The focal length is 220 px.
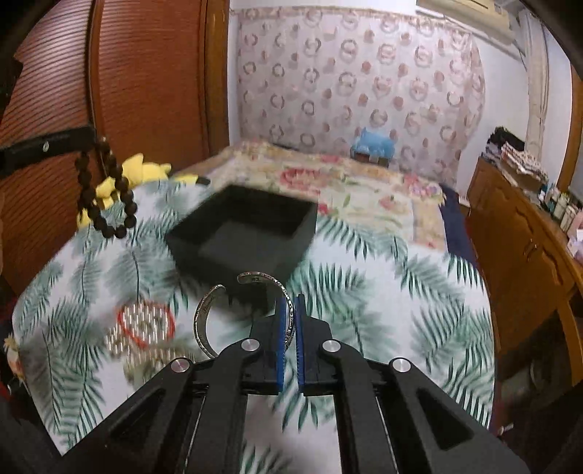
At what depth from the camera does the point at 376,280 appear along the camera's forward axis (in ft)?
0.794

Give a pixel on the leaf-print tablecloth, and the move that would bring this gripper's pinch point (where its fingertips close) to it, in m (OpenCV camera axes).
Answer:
(401, 292), offset (0.125, 0.015, 0.100)

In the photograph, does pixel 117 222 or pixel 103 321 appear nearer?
pixel 103 321

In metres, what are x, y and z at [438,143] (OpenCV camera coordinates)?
(1.266, -0.880, 1.462)

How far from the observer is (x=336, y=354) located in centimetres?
7.2

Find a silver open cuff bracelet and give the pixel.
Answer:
(208, 321)

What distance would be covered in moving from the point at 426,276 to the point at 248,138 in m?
2.350

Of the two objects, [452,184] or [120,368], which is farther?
[452,184]

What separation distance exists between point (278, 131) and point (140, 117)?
4.855 feet

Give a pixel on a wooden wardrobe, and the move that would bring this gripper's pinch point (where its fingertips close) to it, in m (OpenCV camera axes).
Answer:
(146, 91), offset (-0.691, -0.776, 0.585)

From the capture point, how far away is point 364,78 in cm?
142.7

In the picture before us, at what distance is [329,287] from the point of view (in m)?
0.237

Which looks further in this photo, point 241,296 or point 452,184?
point 452,184

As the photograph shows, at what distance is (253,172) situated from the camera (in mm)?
1147

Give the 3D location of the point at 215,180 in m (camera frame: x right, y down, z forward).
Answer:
(-0.351, -0.309, 0.989)

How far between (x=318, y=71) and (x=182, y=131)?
1.305 metres

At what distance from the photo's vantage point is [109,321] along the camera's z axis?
7.25 inches

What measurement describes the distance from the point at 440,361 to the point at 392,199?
96.0cm

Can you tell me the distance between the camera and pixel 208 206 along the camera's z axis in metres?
0.266

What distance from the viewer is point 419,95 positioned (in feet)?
4.309

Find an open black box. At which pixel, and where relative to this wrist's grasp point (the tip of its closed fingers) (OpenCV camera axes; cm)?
(244, 233), offset (-6.2, -5.3, 16.7)
